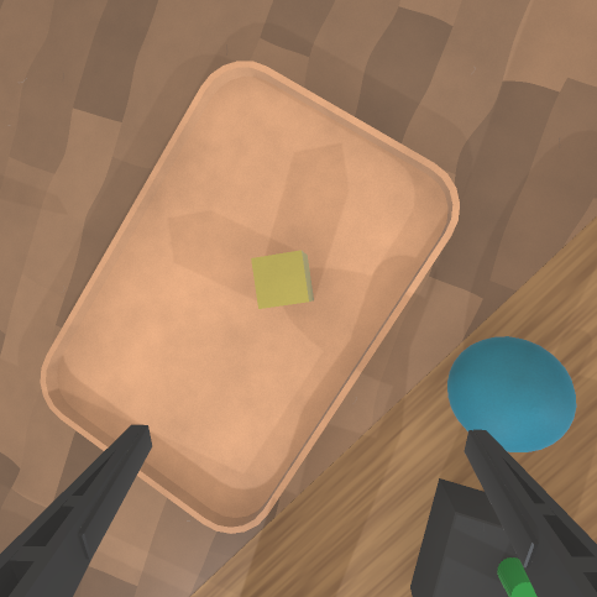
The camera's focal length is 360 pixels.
<question>Camera-to-cap seen at (518,586) range (cm)? Answer in JSON.</question>
<answer>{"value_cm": 16.3}</answer>
<question>Which is closer to the camera if you compare the surface at (324,69) and the ball seen at (512,393)? Answer in JSON.</question>
<answer>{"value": "ball seen at (512,393)"}</answer>
<question>Tell me the distance from the camera to the tray seen at (197,299). Measure in cm. Answer in JSON.</question>
<answer>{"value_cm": 23.1}</answer>
<question>From the camera's point of view, which is nearer: the box seen at (467,575) or the surface at (184,229)? Answer in JSON.</question>
<answer>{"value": "box seen at (467,575)"}</answer>
<question>Need depth of the cube seen at (282,279) from the camera. Measure in cm. Answer in JSON.</question>
<answer>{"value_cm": 19.5}</answer>
<question>How distant is the ball seen at (512,393) from the cap seen at (518,586) (cm)? Answer in JSON.</question>
<answer>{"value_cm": 9.0}</answer>
<question>Give an estimate of the distance between the cube seen at (282,279) and the box seen at (467,575). Measure in cm. Answer in JSON.</question>
<answer>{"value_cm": 17.7}</answer>
<question>Ranking the surface at (519,413) and the surface at (189,160) by distance from the camera, which comes out farther? Answer in JSON.</question>
<answer>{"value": "surface at (189,160)"}</answer>
